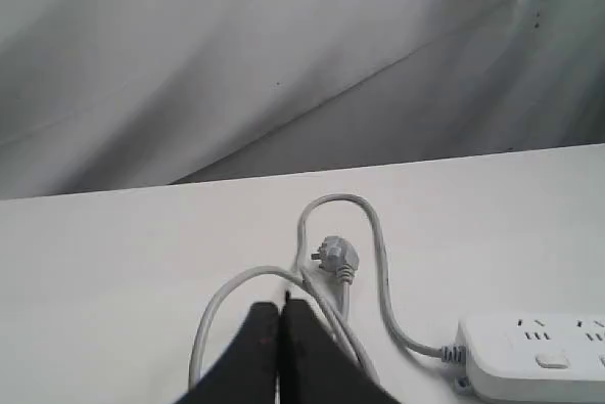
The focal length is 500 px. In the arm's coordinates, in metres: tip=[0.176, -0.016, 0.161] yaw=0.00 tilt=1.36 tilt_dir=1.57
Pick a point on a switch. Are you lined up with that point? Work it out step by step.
Switch: at (547, 360)
Spot straight below the gripper: below the picture
Offset right in the picture ≈ 0.172 m
Offset up in the picture ≈ 0.147 m
Picture right, in the arm's axes = (cos(yaw), sin(yaw)) = (cos(0.00), sin(0.00)) = (1.000, 0.000)
Picture up, in the arm's axes = (-sin(yaw), cos(yaw)) = (0.000, 1.000)
Move = offset right × picture right + offset up × picture up = 0.172 × (1.000, 0.000) + 0.147 × (0.000, 1.000) = (0.172, 0.147) m
Goal = tip + move = (0.176, -0.016) + (0.172, 0.147) = (0.348, 0.131) m
Length of the move = √(0.172² + 0.147²) = 0.226 m
Lined up (within 0.02 m)? 0.226 ≥ 0.02, so no
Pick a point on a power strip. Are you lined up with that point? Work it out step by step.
Power strip: at (526, 360)
Spot straight below the gripper: below the picture
Offset right in the picture ≈ 0.160 m
Offset up in the picture ≈ 0.149 m
Picture right, in the arm's axes = (cos(yaw), sin(yaw)) = (cos(0.00), sin(0.00)) = (1.000, 0.000)
Picture up, in the arm's axes = (-sin(yaw), cos(yaw)) = (0.000, 1.000)
Move = offset right × picture right + offset up × picture up = 0.160 × (1.000, 0.000) + 0.149 × (0.000, 1.000) = (0.160, 0.149) m
Goal = tip + move = (0.176, -0.016) + (0.160, 0.149) = (0.336, 0.133) m
Length of the move = √(0.160² + 0.149²) = 0.219 m
Lined up (within 0.02 m)? 0.219 ≥ 0.02, so no
